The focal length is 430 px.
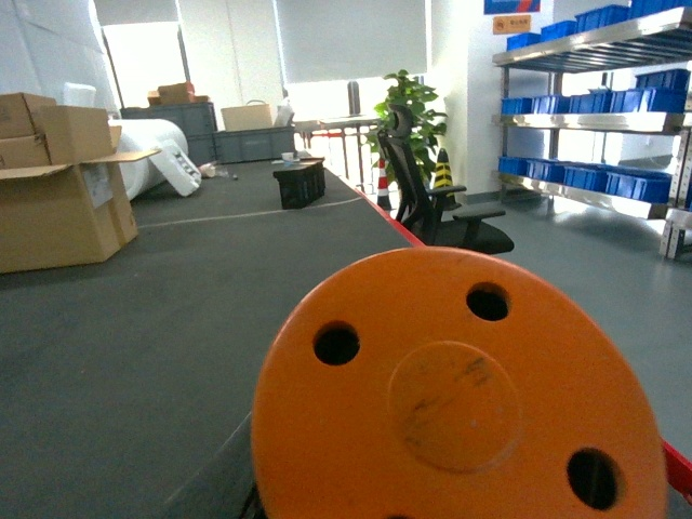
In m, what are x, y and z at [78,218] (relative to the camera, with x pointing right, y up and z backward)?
(-0.673, 0.124, -1.056)

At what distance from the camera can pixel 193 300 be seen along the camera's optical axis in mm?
840

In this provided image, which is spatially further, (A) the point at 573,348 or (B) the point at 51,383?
(B) the point at 51,383

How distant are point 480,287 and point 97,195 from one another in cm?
124.3

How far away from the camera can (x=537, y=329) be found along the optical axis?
0.237 feet

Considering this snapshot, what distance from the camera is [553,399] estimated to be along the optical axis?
0.07 meters

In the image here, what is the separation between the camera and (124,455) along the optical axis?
0.46m

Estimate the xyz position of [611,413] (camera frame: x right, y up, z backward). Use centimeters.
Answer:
(3.9, -2.2, -6.6)

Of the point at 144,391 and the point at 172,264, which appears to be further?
the point at 172,264

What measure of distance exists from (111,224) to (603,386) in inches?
51.29

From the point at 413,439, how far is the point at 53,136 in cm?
122.2

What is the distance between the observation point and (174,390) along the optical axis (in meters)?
0.56

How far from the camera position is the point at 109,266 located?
1.07 meters

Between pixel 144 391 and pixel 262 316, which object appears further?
pixel 262 316

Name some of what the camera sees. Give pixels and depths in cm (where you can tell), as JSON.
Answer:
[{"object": "orange cap", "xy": [460, 395], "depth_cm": 6.8}, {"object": "shelf", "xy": [595, 44]}]

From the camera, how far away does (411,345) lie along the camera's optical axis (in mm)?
73

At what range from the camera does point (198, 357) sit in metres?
0.64

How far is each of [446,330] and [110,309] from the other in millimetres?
898
